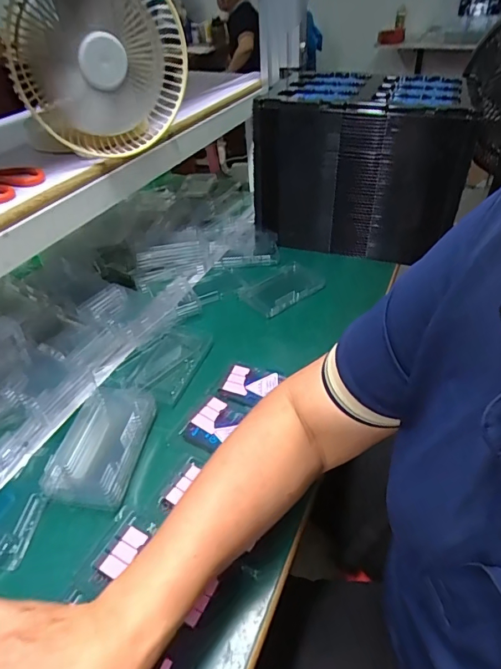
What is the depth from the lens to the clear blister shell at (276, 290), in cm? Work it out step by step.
Edges: (250, 306), (315, 272)
Real span across the view ≈ 12.0 cm
Apparent span = √((315 - 250)² + (306 - 272)²) = 73 px
Focal length ≈ 440 px
Distance from the camera = focal length · real span / apparent span = 440 · 12.0 / 73 = 72.3 cm
